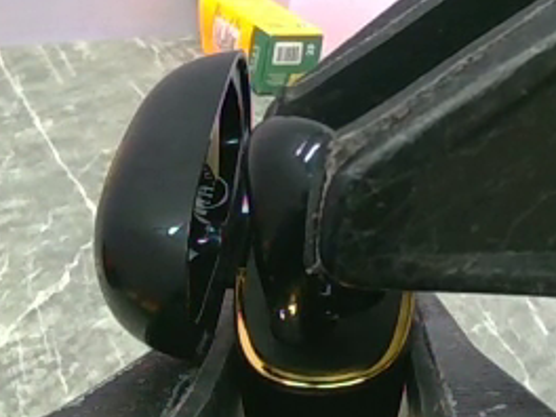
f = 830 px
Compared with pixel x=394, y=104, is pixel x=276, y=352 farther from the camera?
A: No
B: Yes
B
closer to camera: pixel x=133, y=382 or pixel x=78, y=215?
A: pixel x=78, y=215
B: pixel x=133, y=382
B
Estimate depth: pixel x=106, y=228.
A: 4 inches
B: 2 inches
A
